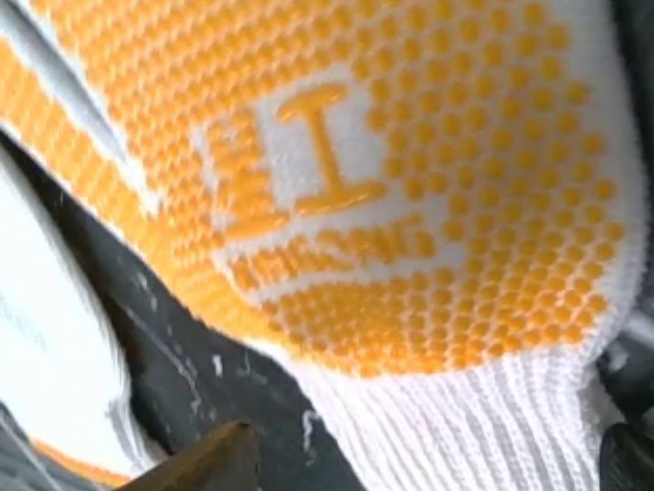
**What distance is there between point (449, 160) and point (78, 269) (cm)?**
Looks like 13.4 centimeters.

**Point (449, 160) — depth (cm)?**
It's 11.7 centimeters away.

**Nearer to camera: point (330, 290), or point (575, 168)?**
That's point (575, 168).

